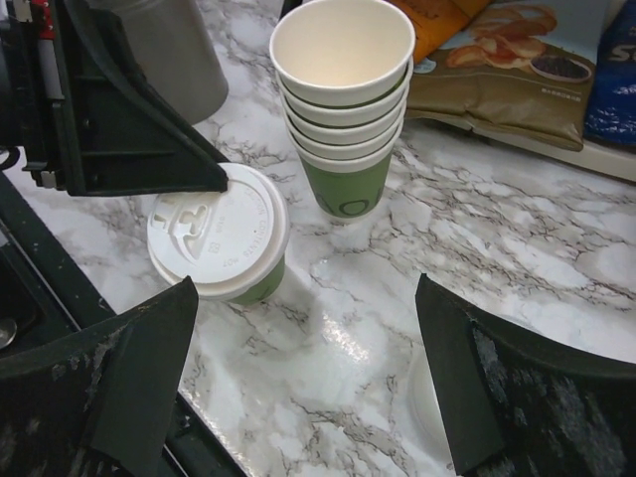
distance from camera to the surface at (130, 296):
36.5 cm
the surface at (573, 256) depth from viewpoint:
34.0 cm
the surface at (542, 54) camera depth:
36.2 cm
the surface at (363, 60) vs the surface at (42, 214) nearer:
The surface at (363, 60)
sensor-to-surface at (298, 223) distance:
38.4 cm
sensor-to-surface at (88, 450) distance:
8.1 cm
the surface at (542, 54) ↔ the surface at (88, 450) distance:
43.9 cm
